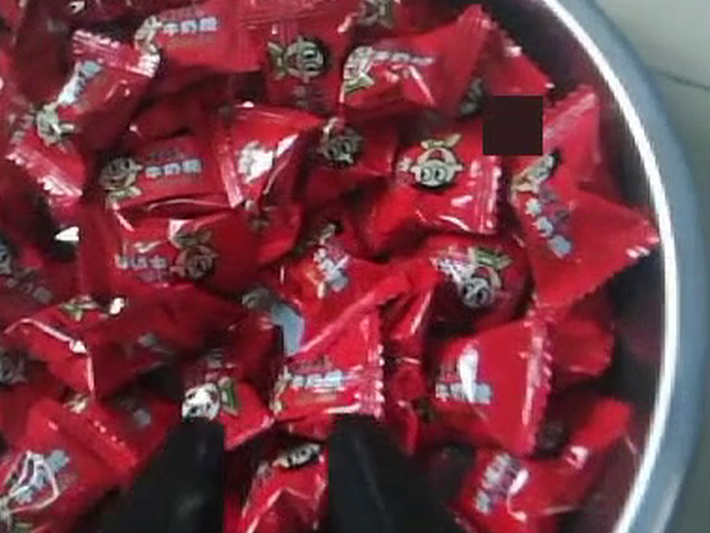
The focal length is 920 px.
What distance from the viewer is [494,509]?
0.623 ft

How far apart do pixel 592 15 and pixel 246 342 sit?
10.8 cm

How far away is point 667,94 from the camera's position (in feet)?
0.77

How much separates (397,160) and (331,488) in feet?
0.41

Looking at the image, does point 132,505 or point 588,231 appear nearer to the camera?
point 132,505

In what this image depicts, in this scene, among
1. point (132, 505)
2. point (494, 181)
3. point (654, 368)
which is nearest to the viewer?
point (132, 505)

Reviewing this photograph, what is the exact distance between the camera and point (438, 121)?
0.22 metres

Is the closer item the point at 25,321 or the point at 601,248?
the point at 601,248

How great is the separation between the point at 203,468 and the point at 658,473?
0.10m

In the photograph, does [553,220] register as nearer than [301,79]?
Yes

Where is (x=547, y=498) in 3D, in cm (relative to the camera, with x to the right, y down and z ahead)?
(3.7, 4.5, 18.8)

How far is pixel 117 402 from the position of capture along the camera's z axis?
217 millimetres

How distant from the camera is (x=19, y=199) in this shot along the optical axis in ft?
0.78

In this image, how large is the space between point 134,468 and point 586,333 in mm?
102

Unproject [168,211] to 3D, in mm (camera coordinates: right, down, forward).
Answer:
(-46, -14, 223)

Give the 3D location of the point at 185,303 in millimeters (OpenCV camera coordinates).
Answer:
(-39, 9, 213)

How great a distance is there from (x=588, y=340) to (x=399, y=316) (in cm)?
4.0

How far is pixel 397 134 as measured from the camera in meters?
0.23

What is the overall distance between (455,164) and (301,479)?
78 millimetres

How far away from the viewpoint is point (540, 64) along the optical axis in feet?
0.71

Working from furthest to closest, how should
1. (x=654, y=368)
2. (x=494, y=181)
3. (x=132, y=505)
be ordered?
(x=494, y=181)
(x=654, y=368)
(x=132, y=505)

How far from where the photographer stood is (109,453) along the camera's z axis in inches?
8.21

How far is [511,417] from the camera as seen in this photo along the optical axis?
18.9 centimetres
